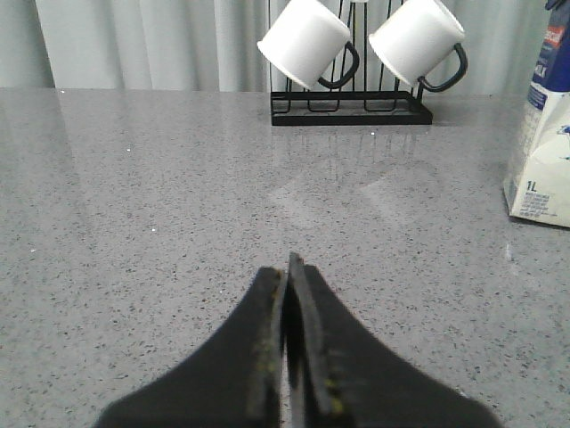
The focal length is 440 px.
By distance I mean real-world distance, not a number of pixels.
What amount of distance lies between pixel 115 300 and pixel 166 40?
1.811ft

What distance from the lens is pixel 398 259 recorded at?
0.334 m

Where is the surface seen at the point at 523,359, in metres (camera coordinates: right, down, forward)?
(0.134, 0.094, 0.249)

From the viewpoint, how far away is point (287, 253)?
340mm

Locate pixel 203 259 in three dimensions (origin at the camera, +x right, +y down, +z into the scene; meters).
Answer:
(-0.063, 0.049, 0.332)

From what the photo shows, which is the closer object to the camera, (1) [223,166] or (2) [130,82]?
(1) [223,166]

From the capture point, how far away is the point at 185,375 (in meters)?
0.066

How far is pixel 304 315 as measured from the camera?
9.0 centimetres

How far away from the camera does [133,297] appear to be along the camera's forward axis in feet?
0.967

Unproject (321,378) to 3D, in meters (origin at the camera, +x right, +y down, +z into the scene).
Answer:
(0.006, 0.028, 0.068)

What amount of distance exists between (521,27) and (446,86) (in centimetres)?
28.5

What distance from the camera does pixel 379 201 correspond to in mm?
415

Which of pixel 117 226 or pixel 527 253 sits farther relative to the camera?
pixel 117 226

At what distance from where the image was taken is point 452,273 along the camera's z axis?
1.045 ft

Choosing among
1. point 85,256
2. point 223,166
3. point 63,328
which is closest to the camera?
point 63,328

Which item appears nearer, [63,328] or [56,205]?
[63,328]

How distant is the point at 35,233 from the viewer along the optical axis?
0.364m

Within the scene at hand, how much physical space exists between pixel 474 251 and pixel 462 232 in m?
0.027

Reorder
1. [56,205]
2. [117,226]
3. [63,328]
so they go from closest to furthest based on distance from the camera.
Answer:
[63,328]
[117,226]
[56,205]

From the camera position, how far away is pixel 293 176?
462 millimetres

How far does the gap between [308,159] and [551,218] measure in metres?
0.245

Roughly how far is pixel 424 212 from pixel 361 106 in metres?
0.325

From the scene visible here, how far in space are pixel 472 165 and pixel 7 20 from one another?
742mm
